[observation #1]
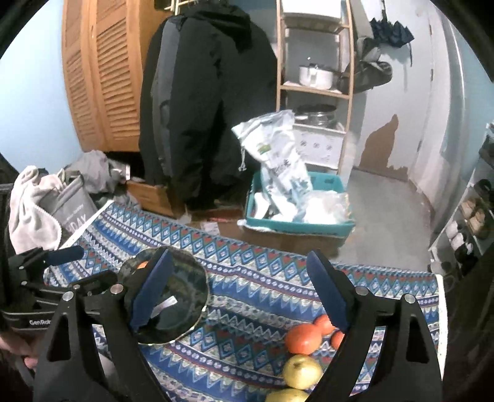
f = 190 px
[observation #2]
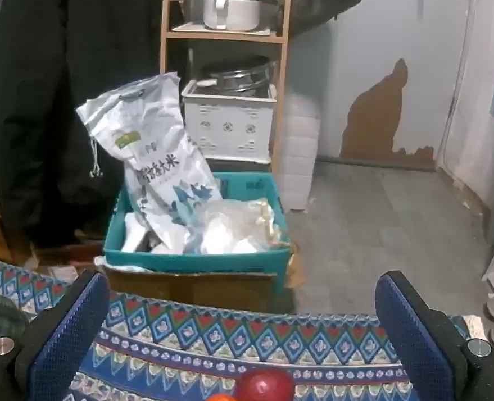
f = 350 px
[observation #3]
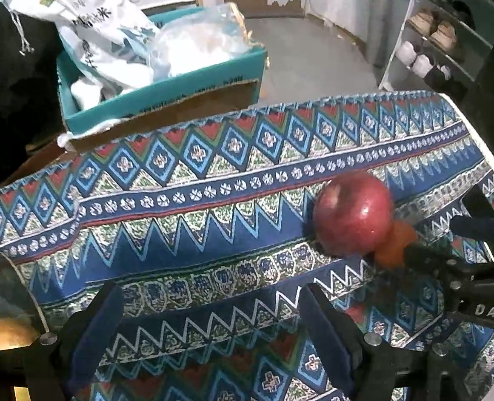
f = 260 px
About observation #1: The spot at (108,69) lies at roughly 0.562 metres from the camera.
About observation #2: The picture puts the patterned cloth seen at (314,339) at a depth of 0.440 metres.
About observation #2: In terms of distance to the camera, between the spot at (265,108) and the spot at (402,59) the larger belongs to the spot at (402,59).
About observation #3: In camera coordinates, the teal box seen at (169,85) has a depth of 0.348 metres.
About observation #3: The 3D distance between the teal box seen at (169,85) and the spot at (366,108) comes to 0.276 metres.
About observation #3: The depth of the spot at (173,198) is 0.216 metres.
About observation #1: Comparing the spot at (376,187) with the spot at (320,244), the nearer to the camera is the spot at (320,244).
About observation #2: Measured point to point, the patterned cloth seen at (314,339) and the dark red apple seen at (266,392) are 0.132 metres apart.
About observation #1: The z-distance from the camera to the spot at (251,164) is 0.658 metres.
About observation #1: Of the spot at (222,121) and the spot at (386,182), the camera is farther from the spot at (386,182).
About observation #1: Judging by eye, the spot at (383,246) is 0.826 metres from the camera.
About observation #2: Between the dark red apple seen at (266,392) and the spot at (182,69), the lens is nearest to the dark red apple seen at (266,392).
